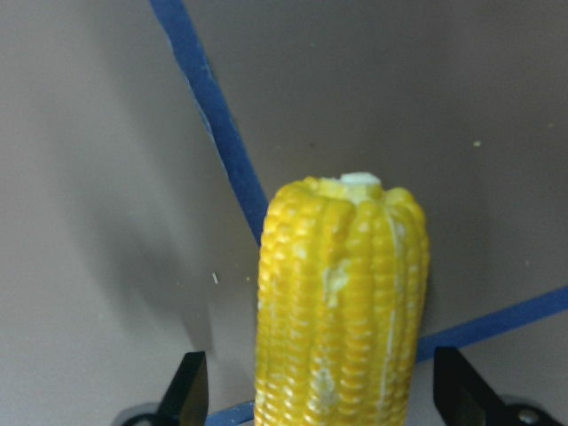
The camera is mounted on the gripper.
1. Please estimate how far the spot at (169, 334) lies from the corn near (342, 311). (in cm)
~8.4 cm.
2. How far back from the lens is the spot at (461, 347)? (in cm)
~16.3 cm.
3. From where this photo was taken, how far away is the corn near (342, 311)? (in cm)
~10.9 cm.
4. depth of the spot at (244, 38)
(in cm)
~13.8 cm.
5. what depth is the spot at (461, 141) at
(in cm)
~14.5 cm.
6. What's the range from the camera to the spot at (384, 27)? (in cm)
~13.7 cm.
7. Depth check: which is nearer the camera, the spot at (351, 303) or the spot at (169, 334)?
The spot at (351, 303).
